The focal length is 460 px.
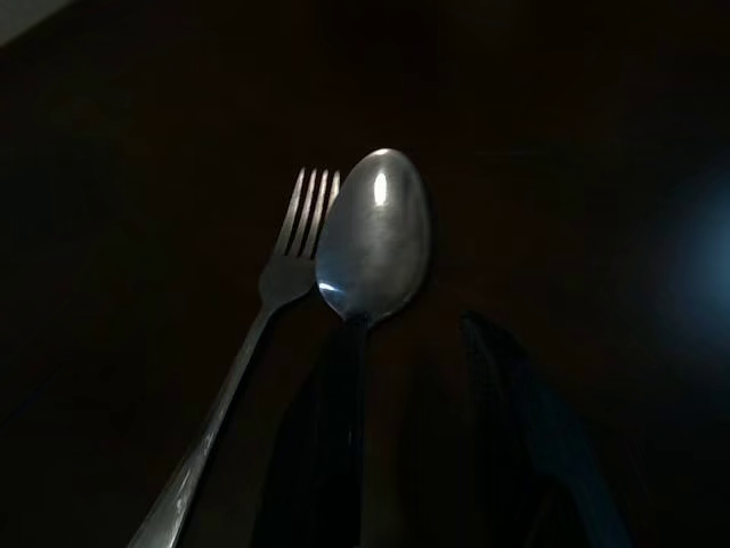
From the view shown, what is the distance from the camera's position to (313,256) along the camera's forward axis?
0.555 feet

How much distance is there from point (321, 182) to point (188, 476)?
0.117 metres

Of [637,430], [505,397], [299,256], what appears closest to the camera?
[505,397]

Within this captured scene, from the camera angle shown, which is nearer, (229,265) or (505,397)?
(505,397)

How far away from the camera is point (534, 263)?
0.477 ft

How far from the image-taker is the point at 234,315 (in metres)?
0.156

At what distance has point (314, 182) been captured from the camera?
0.192m

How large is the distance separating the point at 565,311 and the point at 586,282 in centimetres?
1.2

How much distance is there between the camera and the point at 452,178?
0.177 metres

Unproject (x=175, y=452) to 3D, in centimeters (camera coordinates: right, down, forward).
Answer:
(-5.5, 5.4, 13.4)

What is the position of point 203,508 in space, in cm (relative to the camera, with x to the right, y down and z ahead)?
(-4.4, 6.6, 12.5)

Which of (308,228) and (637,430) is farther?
(308,228)

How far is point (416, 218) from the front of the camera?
15.0cm

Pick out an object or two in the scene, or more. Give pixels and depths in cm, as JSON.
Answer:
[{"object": "fork", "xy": [256, 331], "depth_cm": 15.0}]

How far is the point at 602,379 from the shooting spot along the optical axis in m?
0.123

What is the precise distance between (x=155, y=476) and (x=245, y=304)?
57mm

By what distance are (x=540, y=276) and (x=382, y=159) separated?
0.063 meters

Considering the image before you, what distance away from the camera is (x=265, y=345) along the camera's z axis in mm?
151
